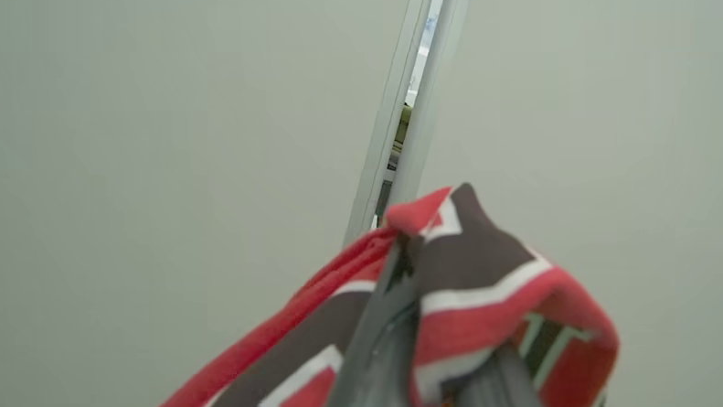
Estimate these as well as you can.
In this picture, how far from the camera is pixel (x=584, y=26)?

0.625 meters

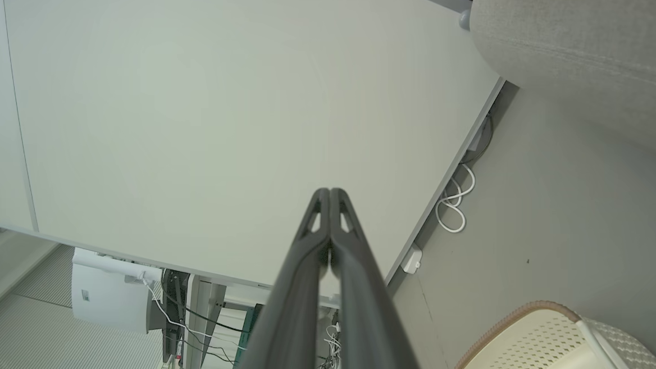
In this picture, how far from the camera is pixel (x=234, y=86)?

0.665 meters

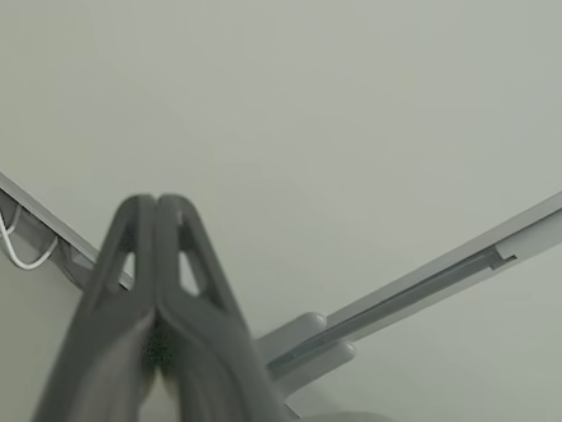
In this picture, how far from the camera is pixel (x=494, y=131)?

0.791 meters

